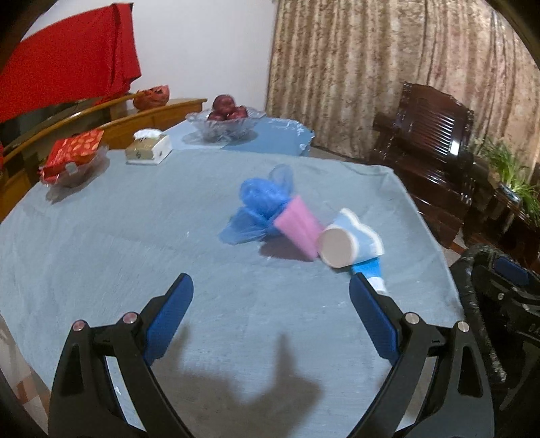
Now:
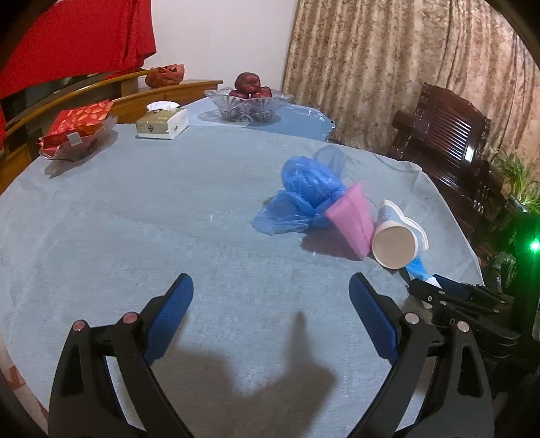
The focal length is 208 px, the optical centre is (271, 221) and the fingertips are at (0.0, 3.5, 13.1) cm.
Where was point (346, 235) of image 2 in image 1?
[294, 240]
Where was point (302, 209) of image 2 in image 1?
[257, 221]
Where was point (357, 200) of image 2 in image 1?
[299, 210]
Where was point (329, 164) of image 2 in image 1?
[283, 180]
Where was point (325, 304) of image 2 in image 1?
[274, 299]
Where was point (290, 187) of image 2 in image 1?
[247, 204]
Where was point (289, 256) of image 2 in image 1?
[246, 261]
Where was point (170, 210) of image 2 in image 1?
[155, 229]
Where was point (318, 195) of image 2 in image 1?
[269, 209]
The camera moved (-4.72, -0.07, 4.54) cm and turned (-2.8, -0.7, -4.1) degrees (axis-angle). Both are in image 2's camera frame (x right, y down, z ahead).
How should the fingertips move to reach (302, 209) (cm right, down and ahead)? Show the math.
In image 1: (257, 221)
Lens distortion: small
Without the rotation = (257, 221) rotated by (2.8, 0.7, 4.1) degrees = (260, 210)
Disparity in x = 260 - 302 = -42 px
Pixels from centre = 260 - 271 = -11 px
Depth = (focal length · move right - pixels from centre · move ahead) / disparity = (208 · (-4.72) - (-11) · 4.54) / (-42) = (-981.76 - (-49.94)) / (-42) = -931.82 / (-42) = 22.2 cm
Right of the camera = (x - centre x) · depth / focal length = (302 - 271) · 22.2 / 208 = 3.3 cm
Down from the camera = (y - centre y) · depth / focal length = (209 - 221) · 22.2 / 208 = -1.3 cm
From the fingertips = (right, down, depth) - fingertips = (3.3, -1.3, 22.2) - (0.0, 3.5, 13.1) = (3.3, -4.8, 9.1) cm
Between the fingers? no
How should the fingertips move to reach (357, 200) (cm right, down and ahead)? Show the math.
In image 1: (299, 210)
Lens distortion: too large to triangulate
Depth by eye ≈ 17.4 cm
Right of the camera ≈ 7.6 cm
Down from the camera ≈ -1.8 cm
From the fingertips = (right, down, depth) - fingertips = (7.6, -1.8, 17.4) - (0.0, 3.5, 13.1) = (7.6, -5.3, 4.3) cm
Between the fingers? no
